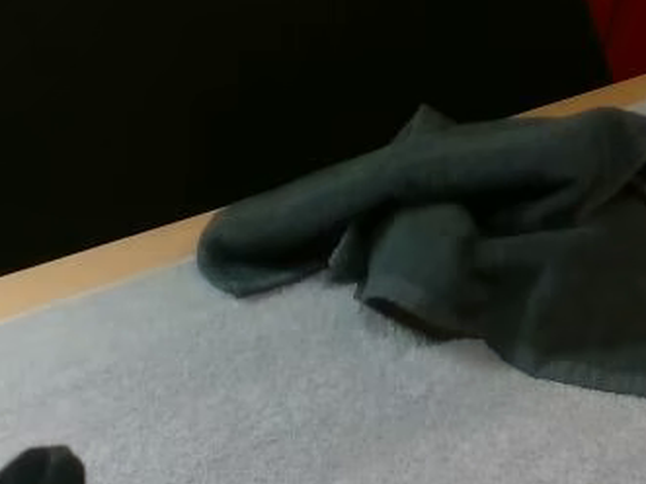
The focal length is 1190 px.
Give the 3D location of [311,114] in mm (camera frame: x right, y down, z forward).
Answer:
(-10, -113, 1053)

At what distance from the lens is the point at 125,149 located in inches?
39.34

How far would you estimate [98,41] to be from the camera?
94.6 centimetres

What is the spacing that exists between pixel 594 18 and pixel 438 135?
0.490 m

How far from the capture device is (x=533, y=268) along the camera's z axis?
632 mm

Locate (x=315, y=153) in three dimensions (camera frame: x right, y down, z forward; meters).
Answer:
(-0.007, -0.080, 1.072)

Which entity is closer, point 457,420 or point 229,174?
point 457,420

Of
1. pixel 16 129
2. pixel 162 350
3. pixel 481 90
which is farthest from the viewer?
pixel 481 90

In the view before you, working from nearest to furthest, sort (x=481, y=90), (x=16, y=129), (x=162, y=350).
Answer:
(x=162, y=350)
(x=16, y=129)
(x=481, y=90)

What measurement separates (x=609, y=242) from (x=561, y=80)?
0.529m

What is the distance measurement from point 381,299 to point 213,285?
12.5cm

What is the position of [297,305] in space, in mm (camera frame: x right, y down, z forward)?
(-15, 38, 703)

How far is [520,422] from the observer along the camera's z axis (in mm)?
588

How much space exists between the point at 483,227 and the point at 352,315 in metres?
0.092

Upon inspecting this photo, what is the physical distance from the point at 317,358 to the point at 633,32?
2.131 feet

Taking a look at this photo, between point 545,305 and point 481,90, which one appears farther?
point 481,90

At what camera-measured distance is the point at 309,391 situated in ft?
2.062

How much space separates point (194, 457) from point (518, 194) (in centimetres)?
23.2

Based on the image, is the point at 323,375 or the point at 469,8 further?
the point at 469,8

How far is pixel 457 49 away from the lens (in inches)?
42.68

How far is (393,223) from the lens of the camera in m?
0.684

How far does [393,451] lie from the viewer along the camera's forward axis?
57.8cm

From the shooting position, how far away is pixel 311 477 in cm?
56.8
